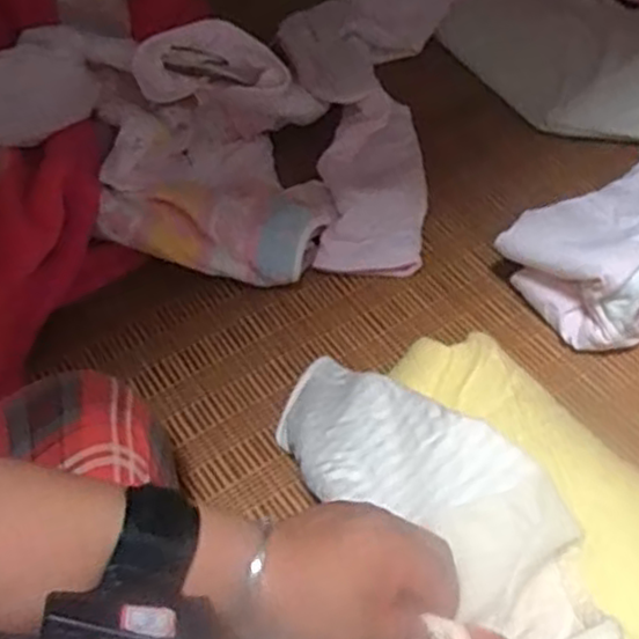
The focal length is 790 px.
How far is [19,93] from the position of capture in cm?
70.8

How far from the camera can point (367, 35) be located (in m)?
0.923

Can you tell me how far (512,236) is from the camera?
0.688m

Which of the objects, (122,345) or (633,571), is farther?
(122,345)

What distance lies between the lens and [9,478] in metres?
0.340

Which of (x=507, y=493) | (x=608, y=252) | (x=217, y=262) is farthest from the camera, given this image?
(x=217, y=262)

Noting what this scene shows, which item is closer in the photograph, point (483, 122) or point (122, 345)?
point (122, 345)

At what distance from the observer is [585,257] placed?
25.59 inches

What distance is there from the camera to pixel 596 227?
0.681m

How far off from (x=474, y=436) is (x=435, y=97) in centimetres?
52.3

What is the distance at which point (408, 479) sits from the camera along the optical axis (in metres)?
0.503

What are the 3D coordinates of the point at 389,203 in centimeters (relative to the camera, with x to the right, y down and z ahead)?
(6.9, -11.4, 77.5)

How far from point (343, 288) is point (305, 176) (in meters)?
0.139

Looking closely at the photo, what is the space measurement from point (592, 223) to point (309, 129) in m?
0.319

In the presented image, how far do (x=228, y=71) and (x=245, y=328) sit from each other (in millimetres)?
235

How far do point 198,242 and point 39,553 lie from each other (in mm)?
414

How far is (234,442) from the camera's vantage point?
2.135 feet

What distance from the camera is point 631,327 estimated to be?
672 millimetres

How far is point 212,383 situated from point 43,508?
13.88 inches

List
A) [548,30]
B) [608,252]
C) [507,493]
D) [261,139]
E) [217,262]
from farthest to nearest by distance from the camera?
[548,30]
[261,139]
[217,262]
[608,252]
[507,493]

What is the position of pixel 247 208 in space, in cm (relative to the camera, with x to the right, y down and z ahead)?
(-6.7, -10.3, 73.5)

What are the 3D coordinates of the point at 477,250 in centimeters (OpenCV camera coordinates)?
(15.5, -6.8, 77.6)

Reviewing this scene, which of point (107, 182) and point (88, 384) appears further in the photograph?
point (107, 182)
